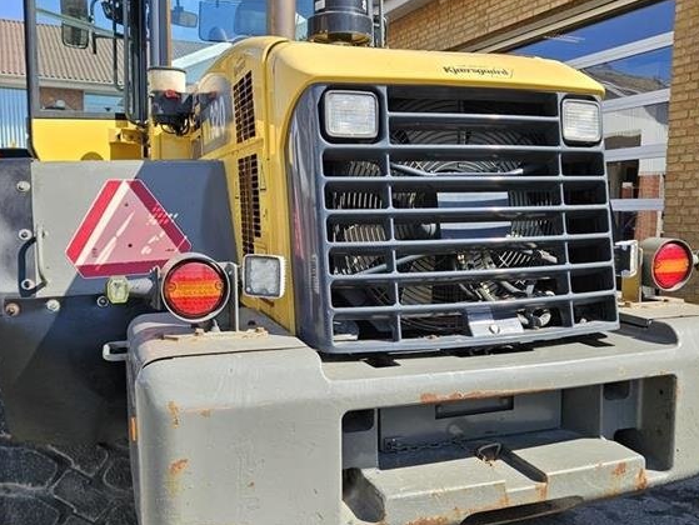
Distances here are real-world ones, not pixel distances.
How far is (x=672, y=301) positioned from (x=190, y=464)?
212cm

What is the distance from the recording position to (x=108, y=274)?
2485mm

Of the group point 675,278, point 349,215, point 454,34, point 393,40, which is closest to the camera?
point 349,215

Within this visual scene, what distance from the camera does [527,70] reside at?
2.44 meters

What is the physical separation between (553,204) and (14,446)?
7.12ft

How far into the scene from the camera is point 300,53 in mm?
2231

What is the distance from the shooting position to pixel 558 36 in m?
7.31

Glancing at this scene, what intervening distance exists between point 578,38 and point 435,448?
19.7 feet

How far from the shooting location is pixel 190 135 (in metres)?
3.32

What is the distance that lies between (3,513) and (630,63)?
6.27 metres

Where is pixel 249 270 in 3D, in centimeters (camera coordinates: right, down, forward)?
(-31, 3, 208)

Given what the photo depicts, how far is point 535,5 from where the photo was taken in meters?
7.19

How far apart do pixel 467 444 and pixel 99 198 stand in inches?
62.5

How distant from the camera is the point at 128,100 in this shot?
3700mm

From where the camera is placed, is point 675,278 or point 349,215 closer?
point 349,215

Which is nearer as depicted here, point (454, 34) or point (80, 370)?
point (80, 370)

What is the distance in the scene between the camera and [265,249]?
2.40m

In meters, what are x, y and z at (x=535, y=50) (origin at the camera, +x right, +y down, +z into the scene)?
(2.08, -2.36, 7.68)

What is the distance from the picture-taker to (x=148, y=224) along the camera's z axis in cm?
256

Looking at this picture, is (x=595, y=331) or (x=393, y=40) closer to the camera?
(x=595, y=331)

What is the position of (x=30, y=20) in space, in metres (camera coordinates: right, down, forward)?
(-1.65, -1.25, 3.51)

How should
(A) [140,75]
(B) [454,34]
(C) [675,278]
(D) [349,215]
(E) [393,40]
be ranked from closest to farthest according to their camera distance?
1. (D) [349,215]
2. (C) [675,278]
3. (A) [140,75]
4. (B) [454,34]
5. (E) [393,40]

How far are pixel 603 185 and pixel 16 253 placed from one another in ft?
7.04
